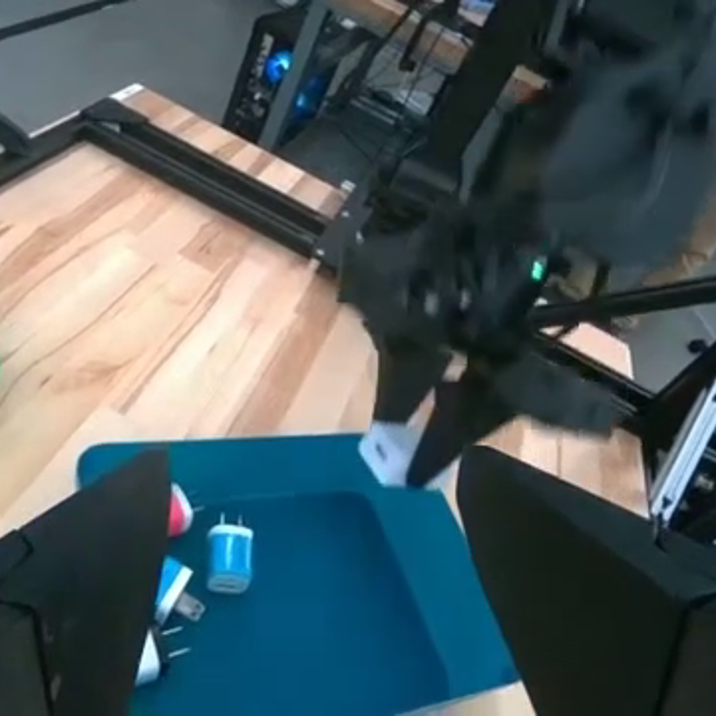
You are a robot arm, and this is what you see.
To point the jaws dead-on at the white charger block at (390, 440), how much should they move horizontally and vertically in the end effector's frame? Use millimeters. right by 66 / down by 124
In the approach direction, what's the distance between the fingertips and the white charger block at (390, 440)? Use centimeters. 26.1
